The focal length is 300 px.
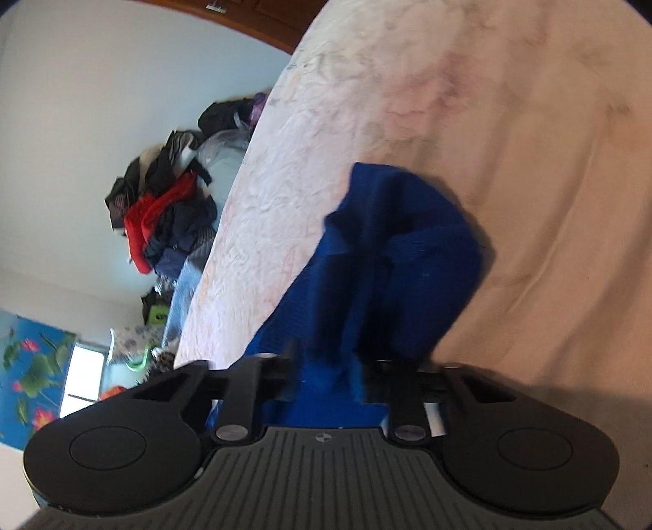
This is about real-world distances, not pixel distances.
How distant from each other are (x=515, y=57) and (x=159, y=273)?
6.056 ft

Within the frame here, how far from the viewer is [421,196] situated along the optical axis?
0.102m

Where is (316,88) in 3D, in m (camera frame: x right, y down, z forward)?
(-0.006, -0.173, 0.248)

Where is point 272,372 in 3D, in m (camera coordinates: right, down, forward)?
(-0.016, 0.032, 0.091)

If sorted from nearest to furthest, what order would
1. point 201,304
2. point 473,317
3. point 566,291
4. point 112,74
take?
point 566,291 < point 473,317 < point 201,304 < point 112,74

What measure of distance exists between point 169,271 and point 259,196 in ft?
4.841

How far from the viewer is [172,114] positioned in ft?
5.493

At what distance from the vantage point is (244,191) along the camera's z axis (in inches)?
15.64

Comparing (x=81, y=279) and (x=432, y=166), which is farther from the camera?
(x=81, y=279)

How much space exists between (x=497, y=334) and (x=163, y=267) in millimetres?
1776

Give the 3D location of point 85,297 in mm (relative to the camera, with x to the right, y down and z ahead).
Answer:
(-2338, 242, 2309)

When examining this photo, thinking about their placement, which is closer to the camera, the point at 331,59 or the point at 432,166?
the point at 432,166

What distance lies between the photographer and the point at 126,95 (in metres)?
1.464

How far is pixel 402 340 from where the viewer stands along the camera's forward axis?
0.321 ft

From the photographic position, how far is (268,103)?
40.7 centimetres

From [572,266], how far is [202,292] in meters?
0.529

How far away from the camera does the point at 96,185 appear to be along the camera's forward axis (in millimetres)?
1771

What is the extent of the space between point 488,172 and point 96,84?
92.92 inches

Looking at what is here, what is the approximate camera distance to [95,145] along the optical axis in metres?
1.582

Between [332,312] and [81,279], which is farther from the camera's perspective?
[81,279]

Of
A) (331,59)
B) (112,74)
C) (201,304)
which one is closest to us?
(331,59)

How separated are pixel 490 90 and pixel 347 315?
0.355 feet

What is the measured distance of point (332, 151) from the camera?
7.54 inches
